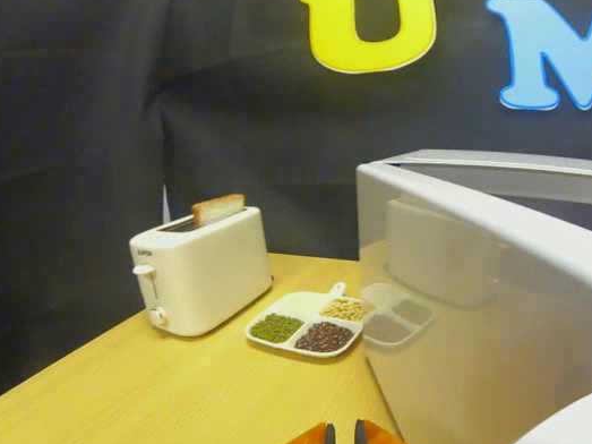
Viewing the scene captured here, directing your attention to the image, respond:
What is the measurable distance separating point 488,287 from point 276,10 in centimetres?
88.6

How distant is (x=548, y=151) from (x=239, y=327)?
2.066 ft

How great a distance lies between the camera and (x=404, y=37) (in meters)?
0.639

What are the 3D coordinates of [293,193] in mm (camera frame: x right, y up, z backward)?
(-6, 74, -824)

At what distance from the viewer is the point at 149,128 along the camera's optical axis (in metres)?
0.906

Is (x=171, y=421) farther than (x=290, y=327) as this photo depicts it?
No

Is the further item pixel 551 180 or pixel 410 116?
pixel 410 116

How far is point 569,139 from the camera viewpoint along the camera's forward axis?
0.521 metres

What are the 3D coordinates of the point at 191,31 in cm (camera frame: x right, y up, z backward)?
(-29.7, 60.3, -85.5)

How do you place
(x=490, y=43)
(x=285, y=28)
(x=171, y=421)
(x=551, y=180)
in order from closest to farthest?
1. (x=551, y=180)
2. (x=171, y=421)
3. (x=490, y=43)
4. (x=285, y=28)

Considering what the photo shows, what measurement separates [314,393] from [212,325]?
0.707 feet

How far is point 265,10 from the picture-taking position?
2.521ft

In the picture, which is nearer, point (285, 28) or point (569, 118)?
point (569, 118)

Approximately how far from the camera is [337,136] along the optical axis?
29.60 inches

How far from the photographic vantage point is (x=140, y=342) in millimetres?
502

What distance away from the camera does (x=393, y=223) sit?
0.872ft

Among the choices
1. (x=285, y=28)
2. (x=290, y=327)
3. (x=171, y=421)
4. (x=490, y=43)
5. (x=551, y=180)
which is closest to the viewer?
(x=551, y=180)

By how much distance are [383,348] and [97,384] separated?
374 mm

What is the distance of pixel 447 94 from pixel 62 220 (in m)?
0.851

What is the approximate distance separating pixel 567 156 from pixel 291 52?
2.021 feet

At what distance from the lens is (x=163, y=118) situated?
93.6 centimetres

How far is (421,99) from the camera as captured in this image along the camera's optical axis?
25.80 inches

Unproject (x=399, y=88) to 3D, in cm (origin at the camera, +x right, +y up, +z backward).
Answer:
(19.0, 30.8, -67.1)
